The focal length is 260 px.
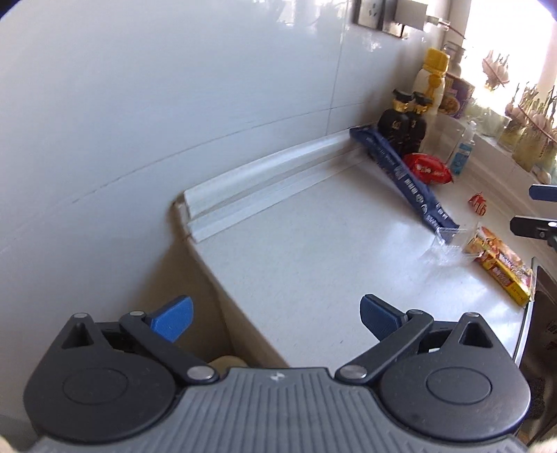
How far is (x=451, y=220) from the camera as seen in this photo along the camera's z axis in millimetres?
374

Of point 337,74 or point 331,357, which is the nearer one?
point 331,357

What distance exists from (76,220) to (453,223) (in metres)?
0.54

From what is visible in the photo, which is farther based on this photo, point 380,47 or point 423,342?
point 380,47

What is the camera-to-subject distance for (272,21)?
0.685ft

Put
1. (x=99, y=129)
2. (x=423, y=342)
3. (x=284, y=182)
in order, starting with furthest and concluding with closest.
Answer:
(x=284, y=182)
(x=99, y=129)
(x=423, y=342)

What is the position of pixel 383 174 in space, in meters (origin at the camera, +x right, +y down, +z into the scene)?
(0.201, -0.117, 0.451)

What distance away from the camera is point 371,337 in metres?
0.25

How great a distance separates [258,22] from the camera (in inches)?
7.96

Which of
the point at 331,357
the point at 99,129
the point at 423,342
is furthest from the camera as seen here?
the point at 331,357

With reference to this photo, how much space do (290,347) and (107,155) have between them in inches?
10.29

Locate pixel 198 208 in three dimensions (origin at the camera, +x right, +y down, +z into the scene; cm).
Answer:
(-9.7, -3.4, 30.9)

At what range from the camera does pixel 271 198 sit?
37.5cm

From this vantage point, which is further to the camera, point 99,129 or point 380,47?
point 380,47

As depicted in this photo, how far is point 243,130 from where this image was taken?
29.4 centimetres

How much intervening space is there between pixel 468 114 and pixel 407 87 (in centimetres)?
17.8

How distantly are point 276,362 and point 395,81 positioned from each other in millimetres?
541

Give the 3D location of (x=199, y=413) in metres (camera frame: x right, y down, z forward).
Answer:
(-0.016, 0.037, 0.043)

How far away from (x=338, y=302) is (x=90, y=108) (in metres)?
0.32

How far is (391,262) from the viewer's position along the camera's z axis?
0.32 metres

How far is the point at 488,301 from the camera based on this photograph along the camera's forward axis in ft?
0.91

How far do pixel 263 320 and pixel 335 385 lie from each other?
217mm

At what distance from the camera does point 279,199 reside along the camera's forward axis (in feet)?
1.25
